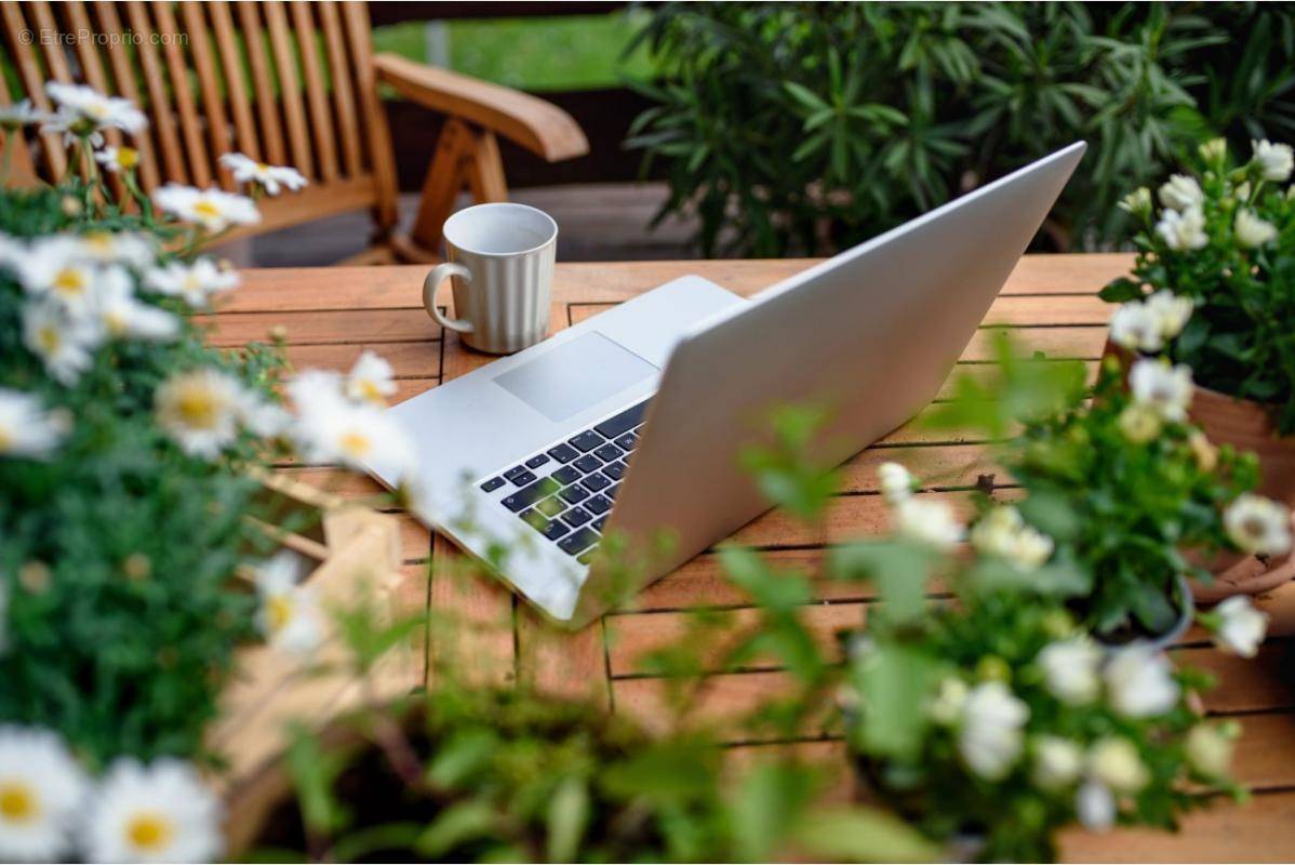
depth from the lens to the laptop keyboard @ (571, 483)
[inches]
33.9 in

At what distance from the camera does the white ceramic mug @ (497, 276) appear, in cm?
93.7 cm

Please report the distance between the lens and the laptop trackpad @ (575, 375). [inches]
37.7 in

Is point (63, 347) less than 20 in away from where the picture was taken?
no

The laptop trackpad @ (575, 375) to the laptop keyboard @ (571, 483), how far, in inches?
4.5 in

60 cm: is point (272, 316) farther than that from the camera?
yes

